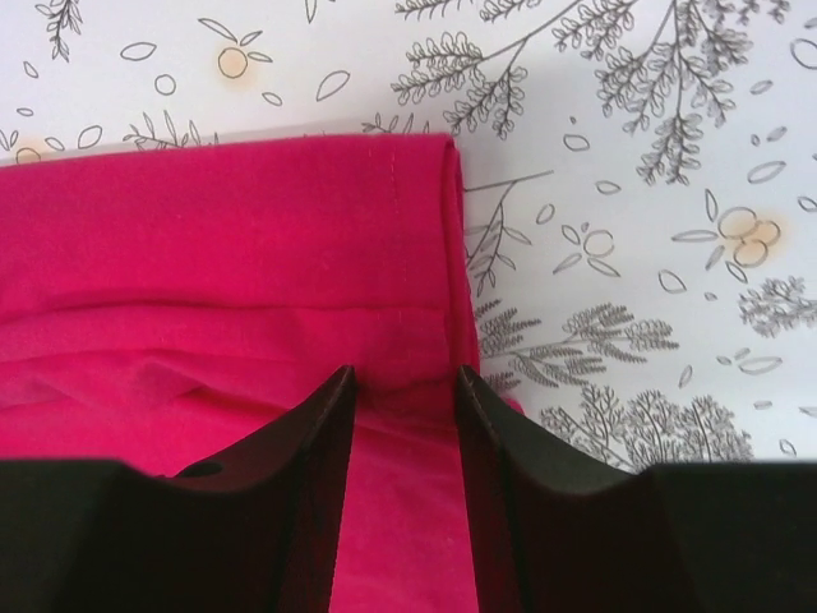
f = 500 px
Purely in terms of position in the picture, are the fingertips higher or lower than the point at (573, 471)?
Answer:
higher
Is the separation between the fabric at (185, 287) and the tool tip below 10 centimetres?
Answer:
yes
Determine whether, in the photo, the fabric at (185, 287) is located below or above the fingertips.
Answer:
above
